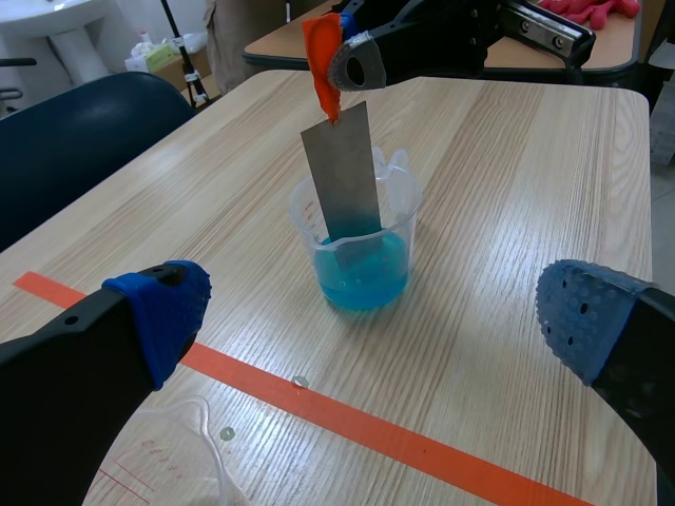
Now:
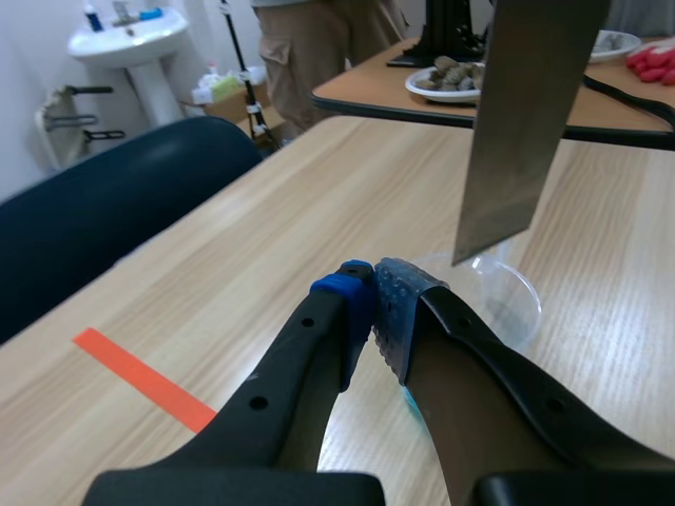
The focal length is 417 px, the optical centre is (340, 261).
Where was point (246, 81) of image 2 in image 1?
[180, 48]
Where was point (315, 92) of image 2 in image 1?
[247, 49]
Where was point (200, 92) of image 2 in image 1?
[134, 61]
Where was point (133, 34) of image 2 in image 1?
[52, 0]
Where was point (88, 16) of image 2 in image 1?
out of view
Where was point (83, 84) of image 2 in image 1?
[3, 57]
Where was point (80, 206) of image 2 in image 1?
[8, 161]
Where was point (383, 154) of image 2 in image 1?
[311, 101]
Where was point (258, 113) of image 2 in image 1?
[197, 81]
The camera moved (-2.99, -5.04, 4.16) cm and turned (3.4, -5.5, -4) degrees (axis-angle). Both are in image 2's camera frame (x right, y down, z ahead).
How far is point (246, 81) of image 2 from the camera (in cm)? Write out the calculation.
In image 1: (180, 48)
Lens distortion: small
Without the rotation = (180, 48) rotated by (-3.4, 5.5, 4) degrees = (241, 75)
Shift in y = 75 - 81 = -6 px, too small to triangulate
Depth ≈ 187.7 cm
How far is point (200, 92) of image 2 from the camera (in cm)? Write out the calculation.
In image 1: (134, 61)
Lens distortion: small
Without the rotation = (134, 61) rotated by (-3.4, 5.5, 4) degrees = (199, 86)
Shift in y = 86 - 92 = -6 px, too small to triangulate
Depth ≈ 203.0 cm
